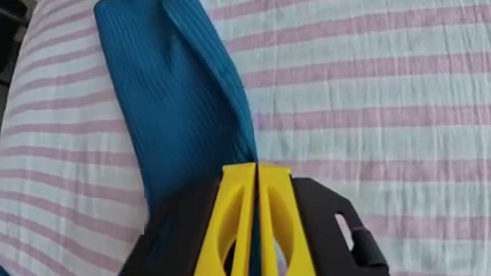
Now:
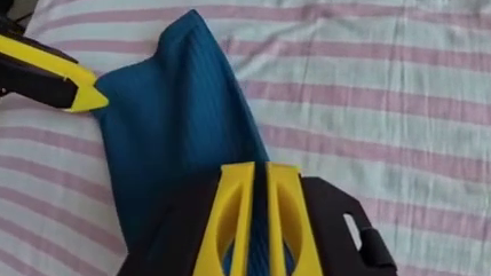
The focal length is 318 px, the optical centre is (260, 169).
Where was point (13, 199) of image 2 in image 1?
[25, 111]
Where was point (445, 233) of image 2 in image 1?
[243, 15]
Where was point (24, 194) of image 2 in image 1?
[32, 103]
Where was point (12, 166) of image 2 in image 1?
[25, 92]
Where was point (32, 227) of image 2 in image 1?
[36, 121]
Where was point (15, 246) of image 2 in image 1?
[24, 140]
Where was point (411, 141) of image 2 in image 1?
out of view
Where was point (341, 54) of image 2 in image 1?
out of view
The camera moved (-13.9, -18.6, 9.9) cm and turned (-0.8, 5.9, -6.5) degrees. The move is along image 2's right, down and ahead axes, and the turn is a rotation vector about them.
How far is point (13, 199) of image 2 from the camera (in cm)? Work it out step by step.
Same point in image 1: (25, 111)
Lens distortion: too large to triangulate
Depth ≈ 30.8 cm
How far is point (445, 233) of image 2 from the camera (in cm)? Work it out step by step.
Same point in image 1: (243, 15)
Lens distortion: too large to triangulate
Depth ≈ 17.1 cm
